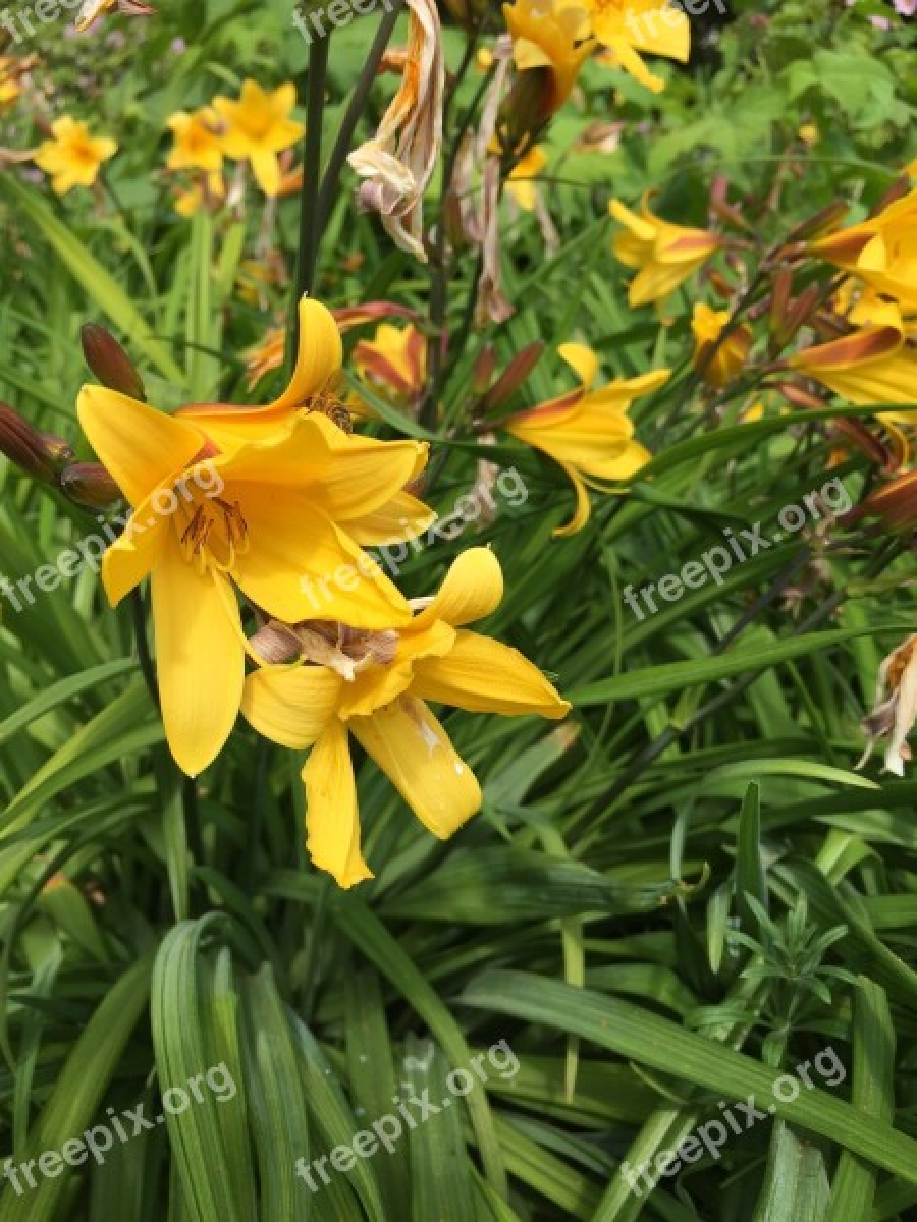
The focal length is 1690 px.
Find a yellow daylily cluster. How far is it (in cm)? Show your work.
Location: (306, 593)
Endpoints: (94, 385), (457, 825)
Size in pixels = sqrt((457 - 94)**2 + (825 - 385)**2) = 570 px
Actual size ~ 13.8 cm
Distance from the camera = focal length * actual size / size in pixels = 1690 * 13.8 / 570 = 40.9 cm
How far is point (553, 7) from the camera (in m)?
0.505
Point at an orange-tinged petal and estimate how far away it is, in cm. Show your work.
Location: (196, 658)
Endpoints: (174, 532), (202, 770)
Size in pixels = sqrt((202 - 174)**2 + (770 - 532)**2) = 240 px
Actual size ~ 5.7 cm
Distance from the camera = focal length * actual size / size in pixels = 1690 * 5.7 / 240 = 40.1 cm
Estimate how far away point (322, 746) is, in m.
0.421
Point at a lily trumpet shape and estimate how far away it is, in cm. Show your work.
Location: (241, 542)
Endpoints: (172, 750), (302, 416)
Size in pixels = sqrt((302 - 172)**2 + (750 - 416)**2) = 358 px
Actual size ~ 8.5 cm
Distance from the camera = focal length * actual size / size in pixels = 1690 * 8.5 / 358 = 40.1 cm
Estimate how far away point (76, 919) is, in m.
0.607
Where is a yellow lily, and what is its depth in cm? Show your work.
Location: (398, 711)
Endpoints: (308, 797), (500, 597)
Size in pixels = sqrt((500 - 308)**2 + (797 - 597)**2) = 277 px
Actual size ~ 6.8 cm
Distance from the camera = focal length * actual size / size in pixels = 1690 * 6.8 / 277 = 41.5 cm
